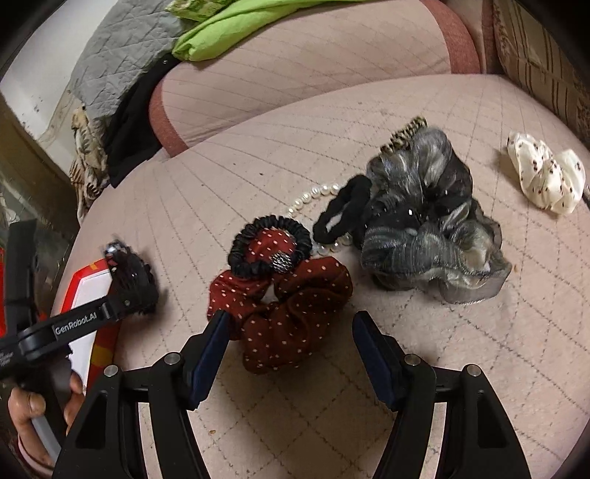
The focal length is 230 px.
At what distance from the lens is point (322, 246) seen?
0.159 meters

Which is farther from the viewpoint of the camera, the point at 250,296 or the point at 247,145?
the point at 247,145

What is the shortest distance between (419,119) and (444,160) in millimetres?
46

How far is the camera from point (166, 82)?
1.215ft

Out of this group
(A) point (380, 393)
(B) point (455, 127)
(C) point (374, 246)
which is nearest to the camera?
(A) point (380, 393)

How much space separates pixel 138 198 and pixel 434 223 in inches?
20.15

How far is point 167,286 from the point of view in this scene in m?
0.207

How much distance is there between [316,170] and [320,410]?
7.72 inches

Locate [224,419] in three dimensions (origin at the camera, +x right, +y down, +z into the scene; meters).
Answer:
(-0.045, 0.111, 0.117)

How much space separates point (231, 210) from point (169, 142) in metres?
0.405

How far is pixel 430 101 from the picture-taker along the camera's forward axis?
0.669 ft

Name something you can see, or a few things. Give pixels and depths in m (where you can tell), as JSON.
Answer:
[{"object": "pearl bracelet", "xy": [316, 193]}, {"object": "black hair tie", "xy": [342, 213]}, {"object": "lime-green cloth", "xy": [229, 26]}, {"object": "thin black scrunchie", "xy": [269, 243], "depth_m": 0.143}, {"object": "grey quilt", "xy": [122, 48]}, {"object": "bolster", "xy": [295, 66], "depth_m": 0.314}]

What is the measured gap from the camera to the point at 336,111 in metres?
0.260

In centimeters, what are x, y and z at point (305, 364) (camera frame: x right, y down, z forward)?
(0.8, 6.6, 12.3)

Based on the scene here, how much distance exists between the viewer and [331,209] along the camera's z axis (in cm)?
16.6

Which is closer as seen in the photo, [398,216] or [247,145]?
[398,216]

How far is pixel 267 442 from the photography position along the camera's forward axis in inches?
3.99

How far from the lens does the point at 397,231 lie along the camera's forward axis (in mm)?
97
